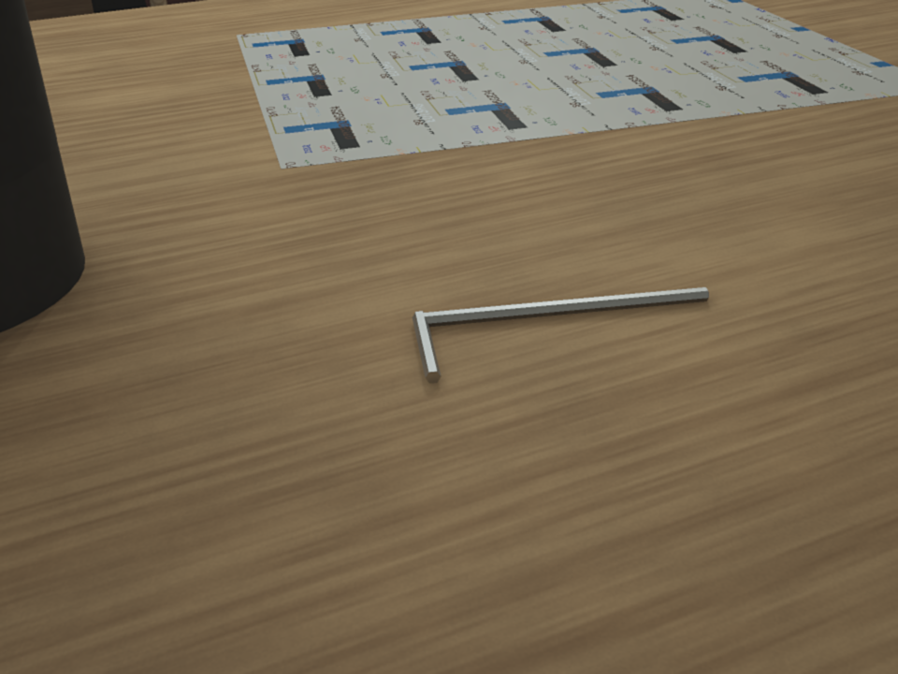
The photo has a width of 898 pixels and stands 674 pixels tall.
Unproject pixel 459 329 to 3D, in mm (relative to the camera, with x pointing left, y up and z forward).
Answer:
(-3, 2, 275)

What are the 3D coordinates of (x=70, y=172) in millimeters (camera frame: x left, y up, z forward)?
(146, 63, 383)

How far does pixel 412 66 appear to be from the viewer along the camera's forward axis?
1.617 feet

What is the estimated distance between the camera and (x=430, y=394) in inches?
9.77

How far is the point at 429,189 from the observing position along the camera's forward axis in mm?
360

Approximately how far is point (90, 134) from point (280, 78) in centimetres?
10.1

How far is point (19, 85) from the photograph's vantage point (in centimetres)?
26.8

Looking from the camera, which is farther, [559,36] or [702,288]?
[559,36]

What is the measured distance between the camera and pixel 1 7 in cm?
25.8

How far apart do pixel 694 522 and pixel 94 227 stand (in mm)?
230

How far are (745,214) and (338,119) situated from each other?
182 millimetres

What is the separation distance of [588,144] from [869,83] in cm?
15.2

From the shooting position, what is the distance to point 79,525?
210 millimetres

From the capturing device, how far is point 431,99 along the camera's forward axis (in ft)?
1.470

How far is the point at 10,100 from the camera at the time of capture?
26.5 cm

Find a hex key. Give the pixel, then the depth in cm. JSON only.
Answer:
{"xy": [537, 311], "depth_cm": 27.8}

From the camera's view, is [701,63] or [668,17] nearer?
[701,63]
